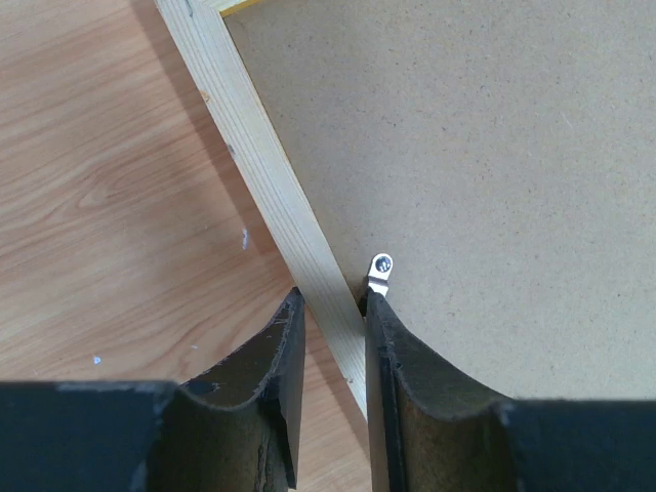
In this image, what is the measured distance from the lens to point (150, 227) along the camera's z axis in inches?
5.70

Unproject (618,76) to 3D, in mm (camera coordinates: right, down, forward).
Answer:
(113, -66, 167)

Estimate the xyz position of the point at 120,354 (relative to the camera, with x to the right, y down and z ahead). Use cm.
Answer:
(-7.0, 3.7, 15.1)

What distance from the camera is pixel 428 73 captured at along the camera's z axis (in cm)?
15.1

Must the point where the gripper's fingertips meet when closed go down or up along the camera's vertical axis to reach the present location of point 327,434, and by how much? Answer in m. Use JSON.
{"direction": "down", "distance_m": 0.056}

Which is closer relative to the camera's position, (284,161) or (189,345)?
(284,161)

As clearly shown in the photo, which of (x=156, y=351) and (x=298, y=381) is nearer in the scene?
(x=298, y=381)

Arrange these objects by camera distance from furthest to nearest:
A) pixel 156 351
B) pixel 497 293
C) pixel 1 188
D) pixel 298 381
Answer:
pixel 497 293
pixel 156 351
pixel 1 188
pixel 298 381

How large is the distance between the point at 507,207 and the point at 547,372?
3.13 inches

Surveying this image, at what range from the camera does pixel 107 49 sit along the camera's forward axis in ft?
0.432

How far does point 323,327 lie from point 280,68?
86 mm

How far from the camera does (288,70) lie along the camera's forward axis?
142 mm

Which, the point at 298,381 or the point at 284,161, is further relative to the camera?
the point at 284,161

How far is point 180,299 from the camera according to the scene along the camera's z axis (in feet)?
0.498

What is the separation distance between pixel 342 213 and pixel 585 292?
114 millimetres

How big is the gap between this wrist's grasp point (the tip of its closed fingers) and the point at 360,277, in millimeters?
19

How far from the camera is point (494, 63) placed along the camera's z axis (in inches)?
6.12

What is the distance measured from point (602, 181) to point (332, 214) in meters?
0.113

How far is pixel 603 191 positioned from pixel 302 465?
0.543 feet

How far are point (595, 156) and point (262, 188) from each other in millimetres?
133

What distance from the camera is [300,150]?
0.149 meters

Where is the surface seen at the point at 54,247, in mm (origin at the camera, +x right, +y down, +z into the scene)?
(-85, 0, 140)

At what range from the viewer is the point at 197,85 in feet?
0.414

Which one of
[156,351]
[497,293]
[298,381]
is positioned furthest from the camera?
[497,293]

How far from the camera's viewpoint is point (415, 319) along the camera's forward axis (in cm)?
17.3

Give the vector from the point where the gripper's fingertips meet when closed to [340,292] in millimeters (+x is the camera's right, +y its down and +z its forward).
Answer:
(1, -3, 2)

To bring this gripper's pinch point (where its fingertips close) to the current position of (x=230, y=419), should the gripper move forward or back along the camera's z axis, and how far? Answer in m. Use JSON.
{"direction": "back", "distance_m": 0.106}
